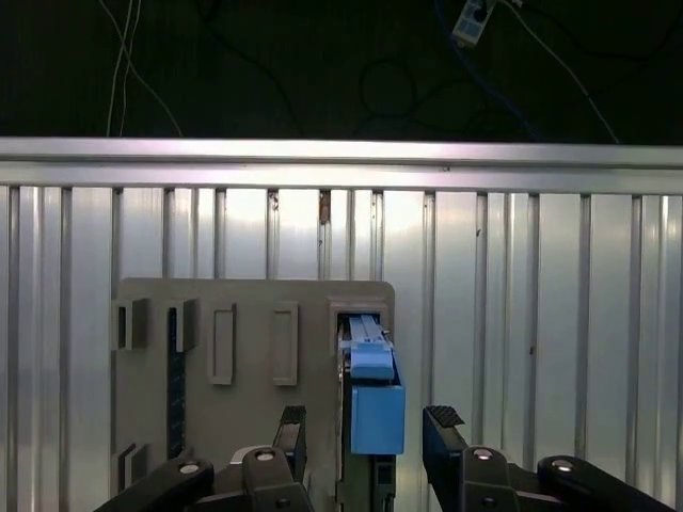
Camera-to-disk near (365, 346) range? Answer in cm. Answer: 17.6 centimetres
the depth at point (264, 97)? Answer in cm. Answer: 113.6 centimetres
Can you measure the disk near (365, 346) to point (622, 410)? Answer in cm. Answer: 26.4 centimetres
Compute the depth of point (355, 361) in camera coordinates. Answer in cm. Answer: 16.1 centimetres
How far from point (106, 366) is point (95, 86)? Answer in cm. Answer: 111.0 centimetres
Say which is nearer to the lens: point (647, 107) or point (622, 410). Answer: point (622, 410)
